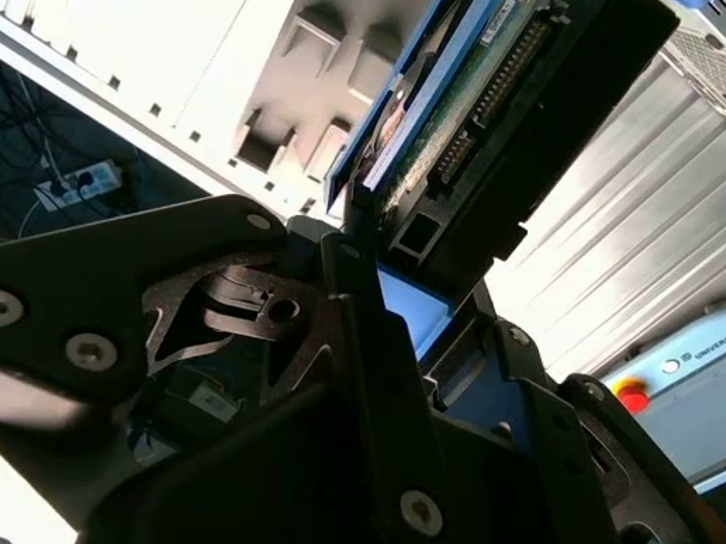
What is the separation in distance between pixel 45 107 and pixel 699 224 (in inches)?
55.13

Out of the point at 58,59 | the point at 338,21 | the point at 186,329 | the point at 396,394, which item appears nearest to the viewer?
the point at 396,394

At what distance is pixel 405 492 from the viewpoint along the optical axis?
0.070 metres

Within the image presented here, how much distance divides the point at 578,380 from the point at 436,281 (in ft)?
0.130

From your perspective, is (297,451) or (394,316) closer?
(297,451)

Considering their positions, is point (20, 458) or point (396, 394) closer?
point (20, 458)

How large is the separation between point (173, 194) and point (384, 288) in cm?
140.0

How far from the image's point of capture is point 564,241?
0.539m

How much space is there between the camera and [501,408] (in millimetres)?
108

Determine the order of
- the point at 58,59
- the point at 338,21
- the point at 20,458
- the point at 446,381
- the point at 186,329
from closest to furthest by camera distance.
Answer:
the point at 20,458 < the point at 186,329 < the point at 446,381 < the point at 338,21 < the point at 58,59

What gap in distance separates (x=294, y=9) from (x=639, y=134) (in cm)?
30.8

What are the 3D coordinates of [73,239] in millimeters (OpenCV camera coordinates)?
(-44, -5, 83)

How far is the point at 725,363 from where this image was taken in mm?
562

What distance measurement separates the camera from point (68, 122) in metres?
1.351

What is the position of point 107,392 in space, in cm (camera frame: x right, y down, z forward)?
(-3.1, 1.5, 6.6)

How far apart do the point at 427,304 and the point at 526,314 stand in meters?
0.476

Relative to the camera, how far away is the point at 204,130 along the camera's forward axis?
499 mm

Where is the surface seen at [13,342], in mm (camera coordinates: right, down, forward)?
(-42, 8, 65)

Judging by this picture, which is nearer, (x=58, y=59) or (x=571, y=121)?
(x=571, y=121)

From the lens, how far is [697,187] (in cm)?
50.4

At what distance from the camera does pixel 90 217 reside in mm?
1466

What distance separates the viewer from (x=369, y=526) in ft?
0.216

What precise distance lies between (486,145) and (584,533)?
0.082m
